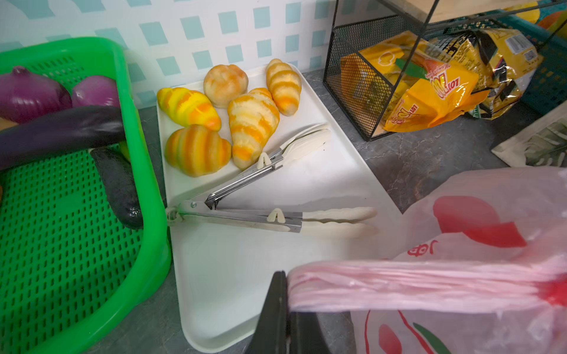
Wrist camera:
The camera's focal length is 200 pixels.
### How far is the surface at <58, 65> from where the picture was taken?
Roughly 281 millimeters.

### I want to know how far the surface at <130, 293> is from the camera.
Approximately 133 millimeters.

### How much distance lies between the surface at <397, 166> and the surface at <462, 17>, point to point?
Straight line: 175 millimeters.

